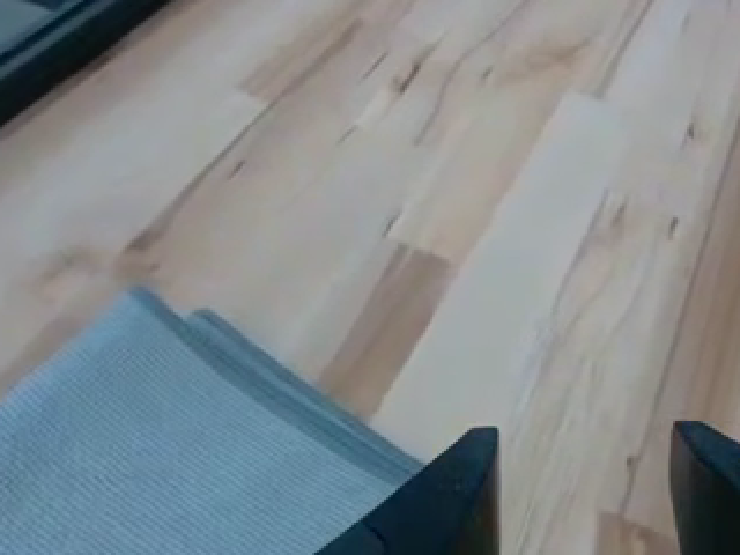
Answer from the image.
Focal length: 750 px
Q1. What distance separates the surface at [593, 213] from the camera in mm? Roughly is fine. Answer in JSON.
A1. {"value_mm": 357}

Q2. the depth at the surface at [442, 530] in mm? Roughly is fine. Answer in JSON.
A2. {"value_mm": 71}

Q3. Estimate how far from the lens the surface at [650, 477] is. Use mm. Roughly is fine. Answer in JSON.
A3. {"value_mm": 267}

Q4. Depth-wise, the surface at [313, 456] or the surface at [586, 200]: which comes first? Answer in JSON.
A4. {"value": "surface at [313, 456]"}

